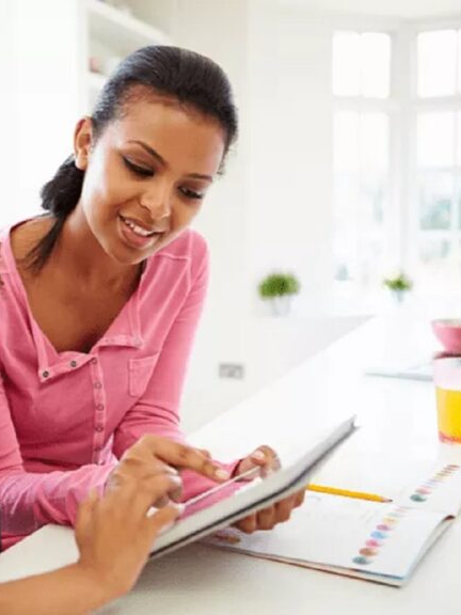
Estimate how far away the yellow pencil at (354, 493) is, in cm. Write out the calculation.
Edge pixels: (307, 486), (392, 500)
Actual span across the view ≈ 11.2 cm
Span in the image = √((392 - 307)² + (500 - 486)²) = 86 px
Focal length ≈ 830 px
Depth = focal length × actual span / span in the image = 830 × 11.2 / 86 = 108.1 cm
